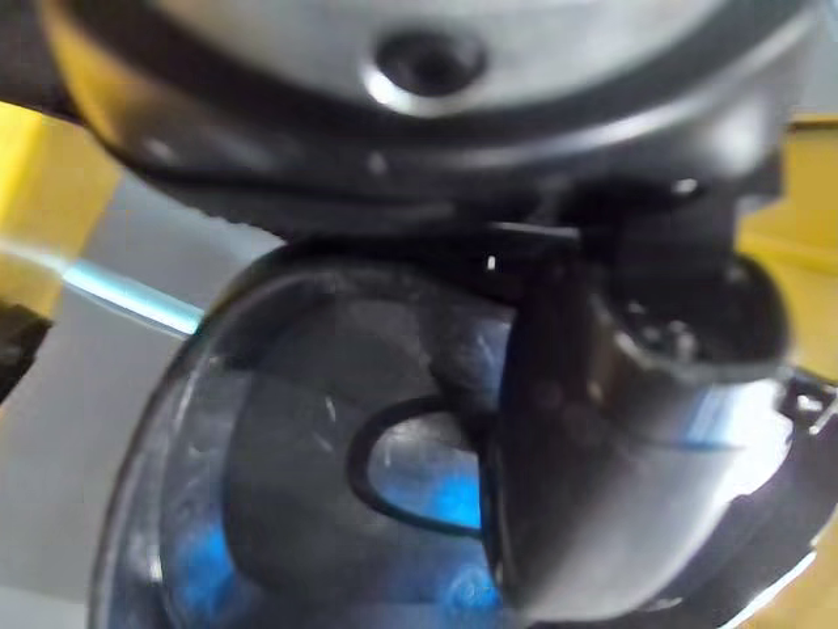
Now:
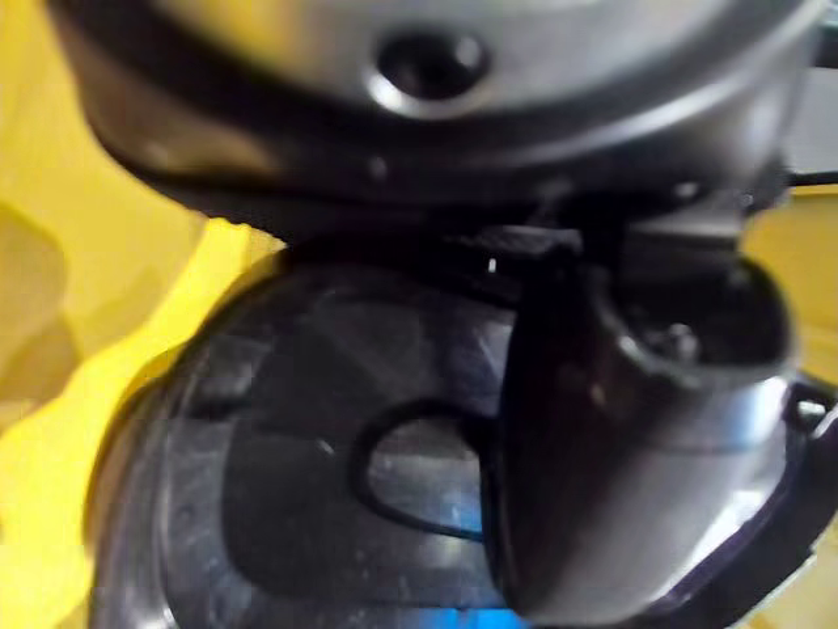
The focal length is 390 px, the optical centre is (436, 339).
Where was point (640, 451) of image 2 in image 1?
on the gripper
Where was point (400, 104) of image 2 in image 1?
moved
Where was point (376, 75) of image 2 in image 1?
moved
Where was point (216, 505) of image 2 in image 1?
moved
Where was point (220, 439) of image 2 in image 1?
moved
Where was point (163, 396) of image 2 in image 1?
on the gripper
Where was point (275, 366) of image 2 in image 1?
moved
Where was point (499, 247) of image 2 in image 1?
on the gripper
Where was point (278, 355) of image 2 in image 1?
moved
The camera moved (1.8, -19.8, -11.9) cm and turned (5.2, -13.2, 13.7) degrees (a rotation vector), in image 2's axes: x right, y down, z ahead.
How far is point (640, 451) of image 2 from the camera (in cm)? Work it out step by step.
Same point in image 1: it moves with the camera, so can't triangulate
Estimated depth: about 4.9 cm
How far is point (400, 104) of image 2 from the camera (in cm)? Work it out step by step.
Same point in image 1: it moved, so can't triangulate
Estimated depth: about 4.4 cm
